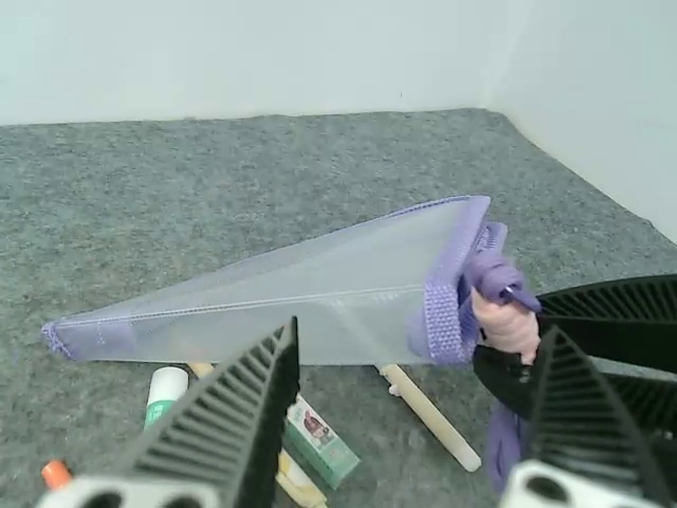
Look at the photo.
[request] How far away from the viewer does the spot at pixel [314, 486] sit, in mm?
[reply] Around 251 mm.
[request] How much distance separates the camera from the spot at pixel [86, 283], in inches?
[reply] Around 12.4 in.
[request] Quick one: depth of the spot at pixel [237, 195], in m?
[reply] Around 0.435 m.
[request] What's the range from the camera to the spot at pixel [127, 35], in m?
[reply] Around 0.428 m.
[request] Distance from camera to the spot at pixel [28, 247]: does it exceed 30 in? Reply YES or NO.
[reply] NO.
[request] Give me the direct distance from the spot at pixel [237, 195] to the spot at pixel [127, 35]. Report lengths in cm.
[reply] Around 17.1 cm.
